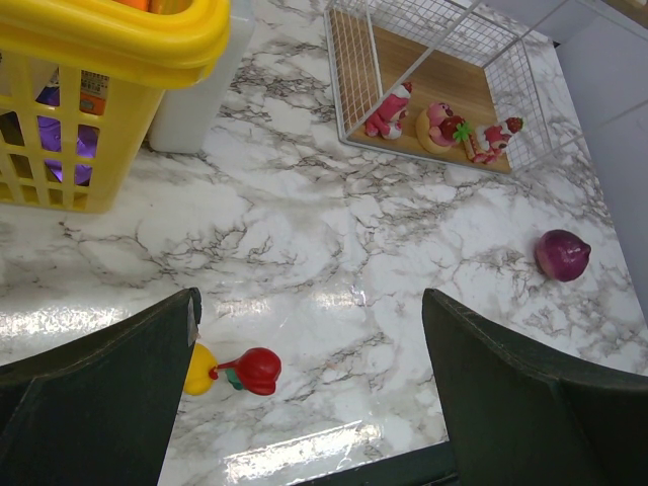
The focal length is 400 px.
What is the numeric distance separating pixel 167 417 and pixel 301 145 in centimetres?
35.6

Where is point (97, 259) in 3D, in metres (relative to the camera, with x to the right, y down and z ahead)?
(-0.179, 0.009, 0.307)

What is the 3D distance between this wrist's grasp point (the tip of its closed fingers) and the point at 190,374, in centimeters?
15.8

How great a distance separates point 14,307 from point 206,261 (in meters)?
0.137

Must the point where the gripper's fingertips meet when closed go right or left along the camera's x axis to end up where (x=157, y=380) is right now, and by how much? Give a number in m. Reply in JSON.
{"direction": "left", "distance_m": 0.042}

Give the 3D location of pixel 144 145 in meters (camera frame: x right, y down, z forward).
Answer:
(-0.162, -0.091, 0.350)

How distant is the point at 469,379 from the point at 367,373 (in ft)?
0.999

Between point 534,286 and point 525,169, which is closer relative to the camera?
point 534,286

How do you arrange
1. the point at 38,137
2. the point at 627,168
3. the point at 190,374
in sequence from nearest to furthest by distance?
the point at 38,137 < the point at 190,374 < the point at 627,168

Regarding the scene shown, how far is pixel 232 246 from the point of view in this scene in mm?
363

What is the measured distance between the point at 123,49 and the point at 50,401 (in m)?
0.098

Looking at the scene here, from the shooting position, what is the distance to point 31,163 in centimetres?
21.7

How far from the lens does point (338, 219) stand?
0.430 m

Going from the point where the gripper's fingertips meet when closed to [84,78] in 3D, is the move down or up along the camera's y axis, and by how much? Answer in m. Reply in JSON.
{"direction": "up", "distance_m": 0.084}

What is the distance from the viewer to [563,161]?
711mm

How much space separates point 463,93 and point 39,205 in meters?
0.554

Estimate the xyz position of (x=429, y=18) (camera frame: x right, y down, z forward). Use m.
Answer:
(0.167, -0.372, 0.637)

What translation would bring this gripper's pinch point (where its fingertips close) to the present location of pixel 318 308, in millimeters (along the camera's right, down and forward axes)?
(-2, 40, 238)

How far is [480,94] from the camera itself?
0.617 metres

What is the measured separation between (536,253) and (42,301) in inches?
23.59

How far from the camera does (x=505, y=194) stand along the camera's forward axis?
59.3 centimetres

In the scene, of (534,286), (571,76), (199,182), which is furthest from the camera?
(571,76)

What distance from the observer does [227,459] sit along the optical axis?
310 millimetres

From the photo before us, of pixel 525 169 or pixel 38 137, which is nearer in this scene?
pixel 38 137

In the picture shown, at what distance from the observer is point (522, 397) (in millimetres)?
73

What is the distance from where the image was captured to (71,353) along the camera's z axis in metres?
0.087
